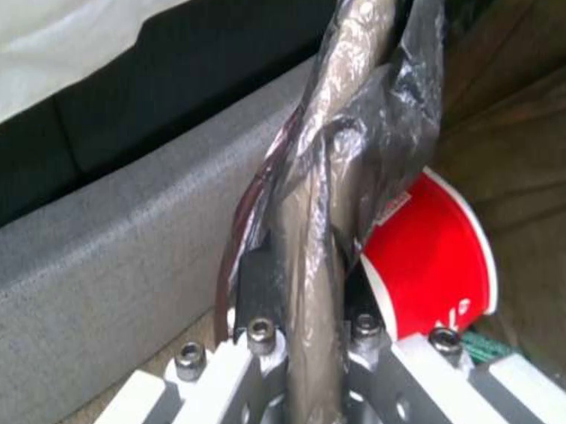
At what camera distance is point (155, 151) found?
1.034 ft

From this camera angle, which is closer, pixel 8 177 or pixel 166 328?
pixel 8 177

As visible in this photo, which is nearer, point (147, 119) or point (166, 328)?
point (147, 119)

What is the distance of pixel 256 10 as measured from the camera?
12.89 inches

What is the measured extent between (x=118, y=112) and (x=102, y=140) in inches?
0.86

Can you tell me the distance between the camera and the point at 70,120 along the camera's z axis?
0.261m

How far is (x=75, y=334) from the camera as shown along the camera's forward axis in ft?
1.002

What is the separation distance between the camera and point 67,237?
268 mm

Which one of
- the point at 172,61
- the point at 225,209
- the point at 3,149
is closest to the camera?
the point at 3,149

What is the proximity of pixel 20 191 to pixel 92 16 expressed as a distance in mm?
128

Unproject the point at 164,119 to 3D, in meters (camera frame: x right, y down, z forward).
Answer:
(-0.104, -0.060, 0.315)

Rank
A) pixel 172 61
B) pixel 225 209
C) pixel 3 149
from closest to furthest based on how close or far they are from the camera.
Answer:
pixel 3 149
pixel 172 61
pixel 225 209

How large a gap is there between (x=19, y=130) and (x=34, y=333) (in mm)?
123

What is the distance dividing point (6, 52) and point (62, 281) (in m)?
0.140

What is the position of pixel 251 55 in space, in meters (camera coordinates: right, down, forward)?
(-0.031, -0.111, 0.349)

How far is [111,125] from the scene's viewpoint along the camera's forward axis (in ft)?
0.932

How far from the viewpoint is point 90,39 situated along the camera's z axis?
20.5cm

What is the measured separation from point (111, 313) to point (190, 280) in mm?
82

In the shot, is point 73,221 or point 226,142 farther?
point 226,142

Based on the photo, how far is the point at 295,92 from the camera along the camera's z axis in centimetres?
38.9

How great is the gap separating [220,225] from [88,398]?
0.192 metres

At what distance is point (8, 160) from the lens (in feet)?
0.800

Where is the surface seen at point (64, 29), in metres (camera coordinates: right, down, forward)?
(-0.118, -0.074, 0.191)
